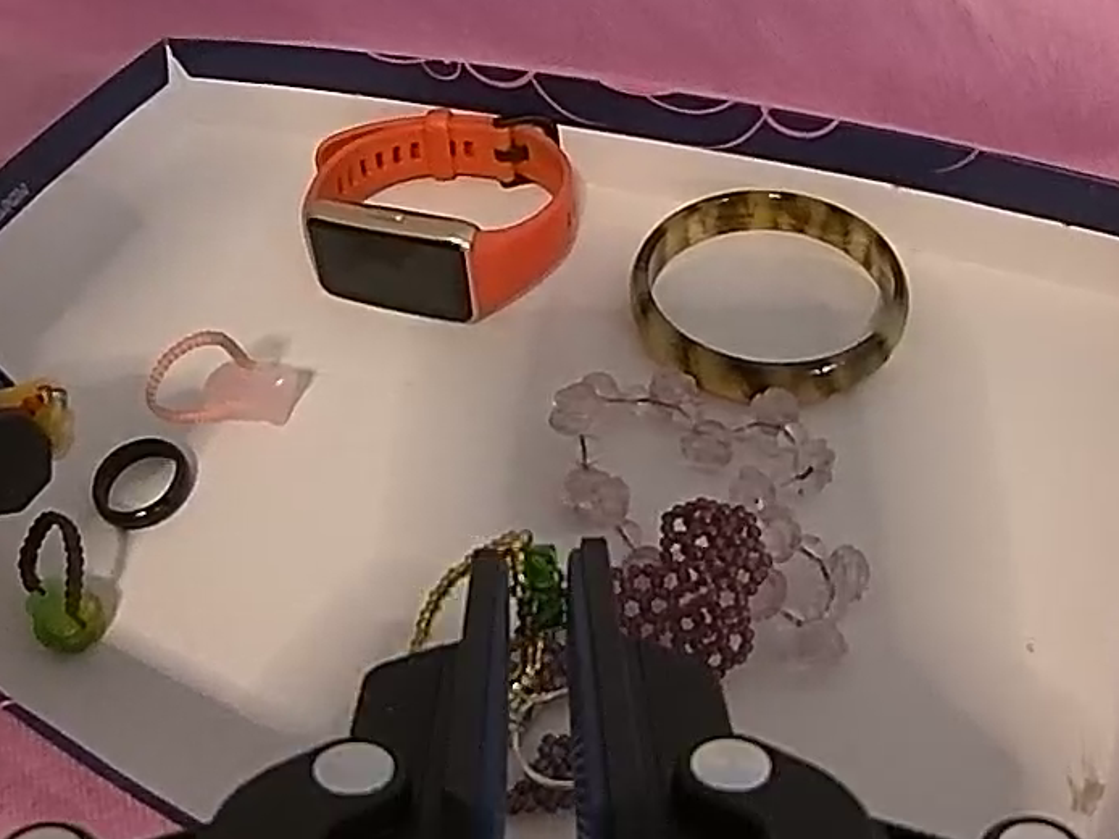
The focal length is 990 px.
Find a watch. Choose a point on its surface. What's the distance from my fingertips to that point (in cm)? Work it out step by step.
Where the fingertips would meet: at (537, 608), depth ≈ 12.9 cm
Watch: at (382, 257), depth ≈ 21.9 cm
Forward = object depth - fingertip depth = 21.9 - 12.9 = 9.0 cm
Right of the fingertips ≈ -3.4 cm
Down from the fingertips ≈ -5.4 cm
Total distance = sqrt(forward^2 + right^2 + down^2) = sqrt(9.0^2 + (-3.4)^2 + (-5.4)^2) = 11.0 cm
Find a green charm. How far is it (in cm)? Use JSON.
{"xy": [70, 628], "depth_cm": 16.7}
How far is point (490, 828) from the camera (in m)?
0.075
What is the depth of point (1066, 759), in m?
0.136
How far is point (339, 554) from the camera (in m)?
0.183
